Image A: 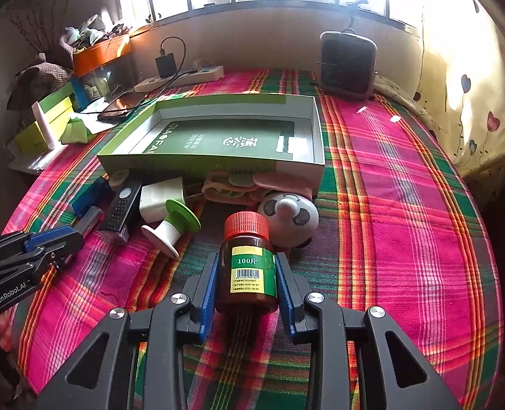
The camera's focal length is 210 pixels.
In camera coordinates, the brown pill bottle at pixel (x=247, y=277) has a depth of 9.3 centimeters.
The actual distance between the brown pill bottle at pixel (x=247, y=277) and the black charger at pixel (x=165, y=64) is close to 58.2 centimeters.
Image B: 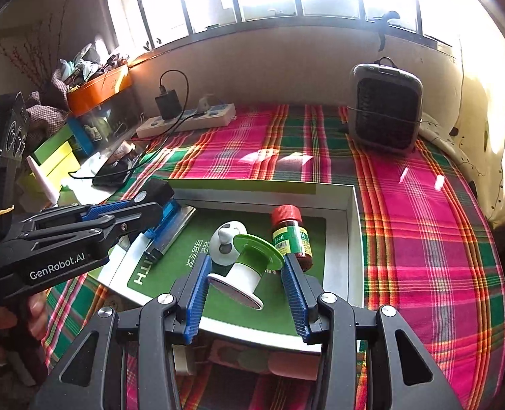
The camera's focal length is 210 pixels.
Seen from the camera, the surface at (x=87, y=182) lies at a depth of 29.1 centimeters.
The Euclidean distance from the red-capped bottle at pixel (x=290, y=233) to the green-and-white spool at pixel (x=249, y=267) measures 6.5 centimeters.
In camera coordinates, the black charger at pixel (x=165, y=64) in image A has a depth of 43.1 centimeters.
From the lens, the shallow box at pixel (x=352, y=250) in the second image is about 16.5 centimeters away.
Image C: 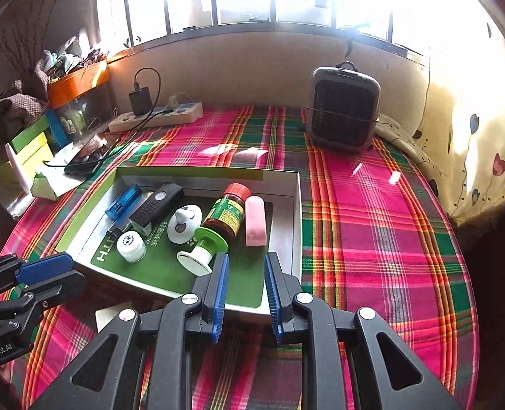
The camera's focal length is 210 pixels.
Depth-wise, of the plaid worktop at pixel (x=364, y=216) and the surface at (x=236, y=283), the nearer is the surface at (x=236, y=283).
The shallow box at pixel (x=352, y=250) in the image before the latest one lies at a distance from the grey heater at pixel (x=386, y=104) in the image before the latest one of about 21.6 centimeters.
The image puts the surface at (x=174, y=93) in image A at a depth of 40.7 centimeters.
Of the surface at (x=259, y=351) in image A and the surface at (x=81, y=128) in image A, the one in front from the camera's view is the surface at (x=259, y=351) in image A.
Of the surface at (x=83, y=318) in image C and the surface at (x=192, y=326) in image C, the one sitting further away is the surface at (x=83, y=318) in image C.
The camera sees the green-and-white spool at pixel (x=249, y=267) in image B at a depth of 10.8 centimeters.
